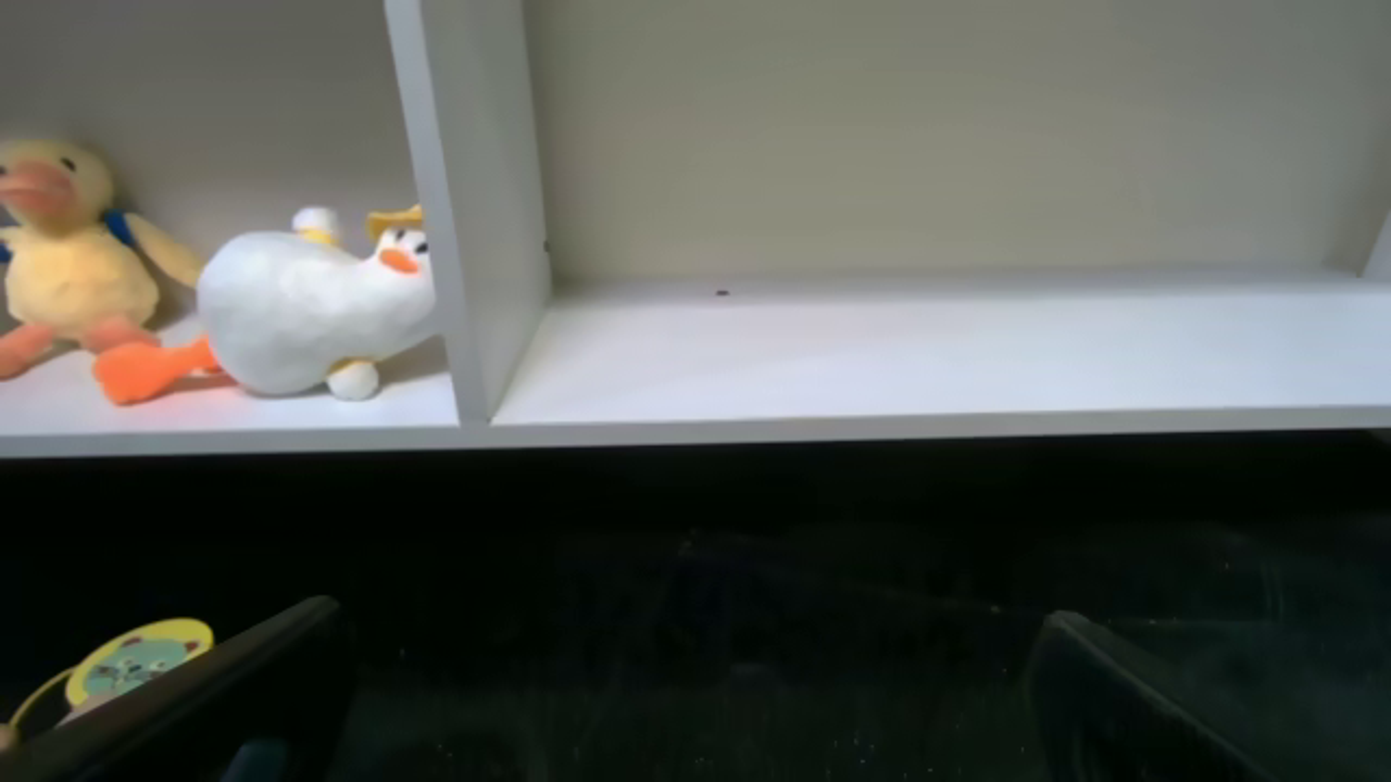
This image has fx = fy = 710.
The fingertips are 3.6 inches off the shelf.
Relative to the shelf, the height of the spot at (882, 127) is 3.7 inches.
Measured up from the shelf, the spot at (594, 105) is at 4.3 inches.
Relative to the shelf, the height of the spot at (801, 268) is 0.0 inches.
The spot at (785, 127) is 3.7 inches above the shelf.
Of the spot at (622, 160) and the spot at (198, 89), the spot at (622, 160) is lower.
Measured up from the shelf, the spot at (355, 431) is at 0.0 inches.
